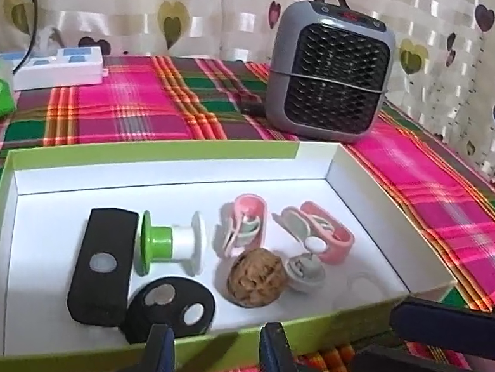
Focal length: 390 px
Q1. In a depth image where larger numbers mean farther from the camera, which would have the smaller value, the walnut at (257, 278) or the grey fan heater? Return JSON.
A1. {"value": "the walnut"}

Q2. In a depth map coloured red for near and blue for far, would the grey fan heater be redder than the walnut? Return JSON.
A2. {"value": "no"}

Q3. If this photo were mirrored side-to-side, on which side of centre would the grey fan heater be: right or left? Return JSON.
A3. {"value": "left"}

Q4. If the grey fan heater were pushed sideways toward the image's nearest edge, would it go right or left? Return JSON.
A4. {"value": "right"}

Q5. If detections are sorted by top-left-origin y in descending order, which comes first, the grey fan heater or the walnut? Return JSON.
A5. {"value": "the walnut"}

